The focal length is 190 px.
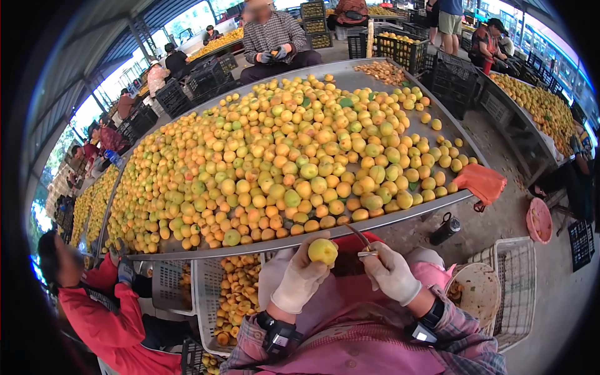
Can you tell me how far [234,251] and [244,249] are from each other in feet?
0.118

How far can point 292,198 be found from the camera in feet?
1.749

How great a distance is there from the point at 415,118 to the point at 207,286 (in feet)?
3.974

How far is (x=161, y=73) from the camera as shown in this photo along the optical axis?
2243 millimetres

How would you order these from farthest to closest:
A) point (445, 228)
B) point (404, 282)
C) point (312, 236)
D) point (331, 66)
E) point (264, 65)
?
point (264, 65), point (331, 66), point (445, 228), point (312, 236), point (404, 282)

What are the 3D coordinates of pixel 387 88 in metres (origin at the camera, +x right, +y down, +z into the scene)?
(0.388, -0.540, 0.881)

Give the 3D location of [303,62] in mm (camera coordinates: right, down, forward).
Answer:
(-84, -900, 1148)

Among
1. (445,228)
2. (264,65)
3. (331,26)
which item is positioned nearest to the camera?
(445,228)

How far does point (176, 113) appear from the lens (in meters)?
1.831

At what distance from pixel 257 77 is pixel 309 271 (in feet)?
4.434

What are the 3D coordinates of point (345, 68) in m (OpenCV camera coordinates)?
(0.191, -0.761, 1.027)

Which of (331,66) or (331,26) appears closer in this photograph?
(331,66)

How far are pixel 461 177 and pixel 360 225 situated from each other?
39.7cm

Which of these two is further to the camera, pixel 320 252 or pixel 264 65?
pixel 264 65

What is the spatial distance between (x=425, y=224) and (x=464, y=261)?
31.1 cm

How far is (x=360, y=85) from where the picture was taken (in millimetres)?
924

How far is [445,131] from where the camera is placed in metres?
0.692

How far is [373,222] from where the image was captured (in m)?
0.480

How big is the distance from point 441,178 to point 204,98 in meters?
2.111

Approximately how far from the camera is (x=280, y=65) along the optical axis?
1.294m

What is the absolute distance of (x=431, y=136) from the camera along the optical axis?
0.671 m

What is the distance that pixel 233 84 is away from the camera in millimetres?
1689

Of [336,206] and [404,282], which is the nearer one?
[404,282]
